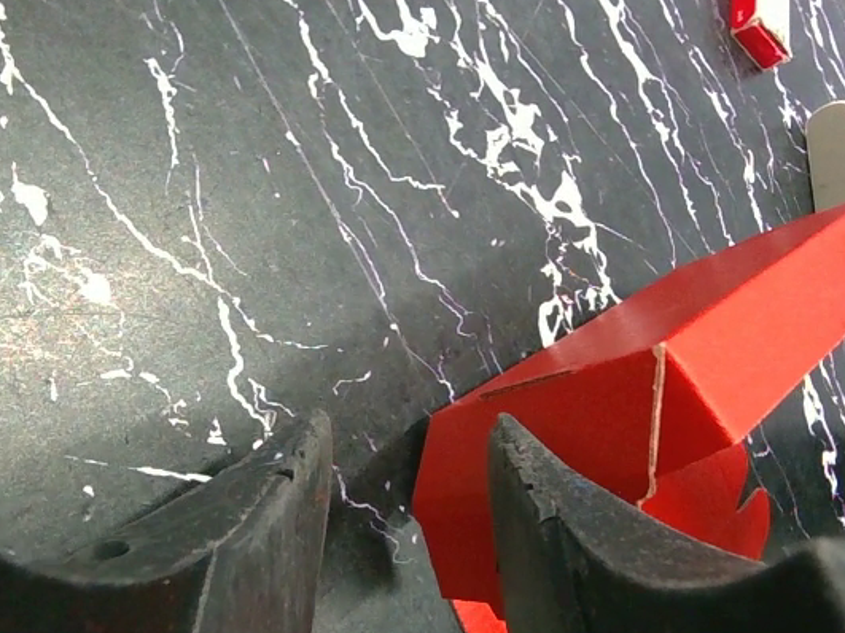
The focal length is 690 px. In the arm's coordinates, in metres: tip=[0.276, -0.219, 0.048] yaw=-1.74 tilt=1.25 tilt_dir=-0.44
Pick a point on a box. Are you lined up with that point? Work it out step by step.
Box: at (759, 19)
Going straight down, the gripper lands at: (321, 444)
Gap right in the picture ≈ 0.250 m
Gap up in the picture ≈ 0.250 m
Picture right, in the arm's axes = (cos(yaw), sin(yaw)) = (cos(-1.74), sin(-1.74)) = (-0.168, -0.986)
Picture up, in the arm's axes = (-sin(yaw), cos(yaw)) = (0.986, -0.168)
Move = gap right × picture right + gap up × picture up = 0.250 × (-0.168, -0.986) + 0.250 × (0.986, -0.168) = (0.204, -0.288) m
Target = tip + move = (0.276, -0.219) + (0.204, -0.288) = (0.480, -0.507) m
Length of the move = √(0.204² + (-0.288)²) = 0.353 m
Lined up (within 0.02 m)? 0.353 ≥ 0.02, so no
